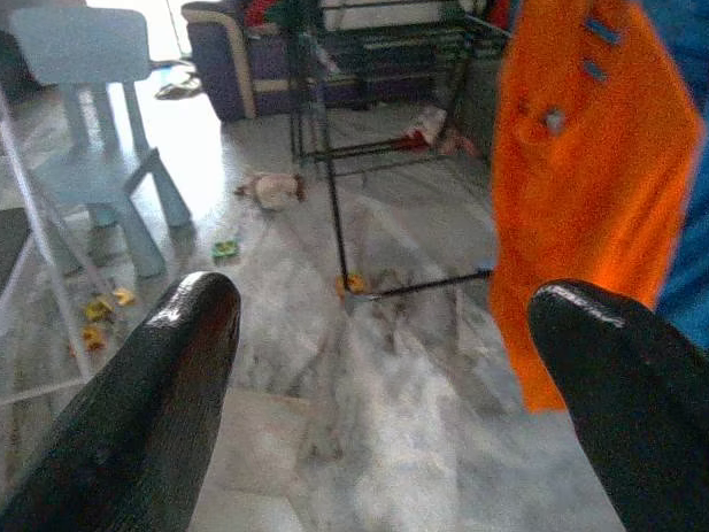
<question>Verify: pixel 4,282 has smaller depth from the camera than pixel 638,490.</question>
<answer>no</answer>
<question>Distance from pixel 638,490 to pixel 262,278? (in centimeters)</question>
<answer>About 123 centimetres apart.</answer>
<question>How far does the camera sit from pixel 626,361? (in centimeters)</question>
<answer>It's roughly 7 centimetres from the lens.</answer>
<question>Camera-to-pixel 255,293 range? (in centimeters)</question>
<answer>The camera is 122 centimetres from pixel 255,293.</answer>
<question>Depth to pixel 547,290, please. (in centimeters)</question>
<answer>Estimated at 10 centimetres.</answer>
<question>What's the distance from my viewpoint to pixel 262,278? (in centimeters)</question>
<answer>Looks like 127 centimetres.</answer>
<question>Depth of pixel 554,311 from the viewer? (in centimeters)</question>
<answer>Depth: 9 centimetres.</answer>
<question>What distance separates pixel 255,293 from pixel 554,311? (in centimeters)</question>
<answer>Best guess: 117 centimetres.</answer>
